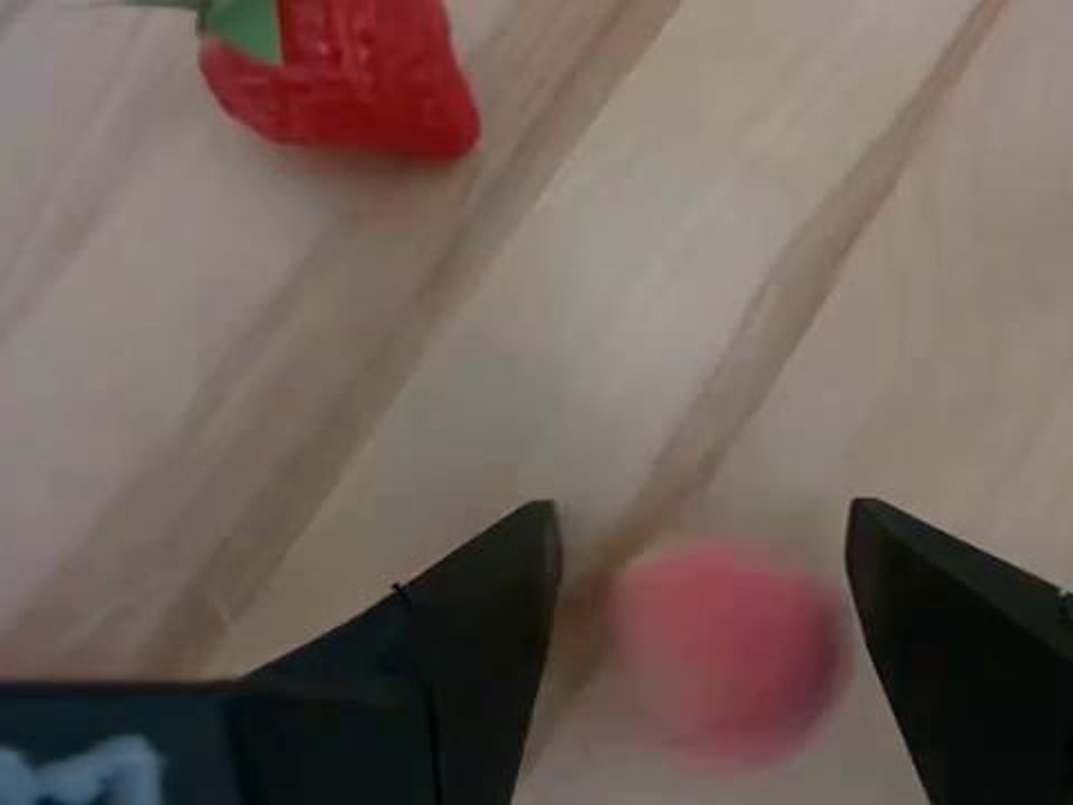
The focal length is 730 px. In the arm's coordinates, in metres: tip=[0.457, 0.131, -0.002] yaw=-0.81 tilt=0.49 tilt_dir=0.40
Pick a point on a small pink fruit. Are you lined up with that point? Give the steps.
Small pink fruit: at (727, 649)
Going straight down, the gripper lands at: (691, 526)
Offset right in the picture ≈ 0.006 m
Offset up in the picture ≈ -0.020 m
Picture right, in the arm's axes = (cos(yaw), sin(yaw)) = (cos(-0.81), sin(-0.81)) = (0.689, -0.724)
Picture up, in the arm's axes = (-sin(yaw), cos(yaw)) = (0.724, 0.689)
Move = offset right · picture right + offset up · picture up = 0.006 · (0.689, -0.724) + (-0.020) · (0.724, 0.689) = (-0.010, -0.018) m
Goal = tip + move = (0.457, 0.131) + (-0.010, -0.018) = (0.447, 0.113) m
Distance to move = √((-0.010)² + (-0.018)²) = 0.021 m
Lined up (within 0.02 m)? 0.021 ≥ 0.02, so no
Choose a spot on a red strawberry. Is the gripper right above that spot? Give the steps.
Red strawberry: at (336, 68)
Going straight down, the gripper lands at: (691, 526)
Offset right in the picture ≈ -0.049 m
Offset up in the picture ≈ 0.054 m
Picture right, in the arm's axes = (cos(yaw), sin(yaw)) = (cos(-0.81), sin(-0.81)) = (0.689, -0.724)
Picture up, in the arm's axes = (-sin(yaw), cos(yaw)) = (0.724, 0.689)
Move = offset right · picture right + offset up · picture up = -0.049 · (0.689, -0.724) + 0.054 · (0.724, 0.689) = (0.005, 0.073) m
Goal = tip + move = (0.457, 0.131) + (0.005, 0.073) = (0.462, 0.204) m
Distance to move = √(0.005² + 0.073²) = 0.073 m
Lined up (within 0.02 m)? 0.073 ≥ 0.02, so no
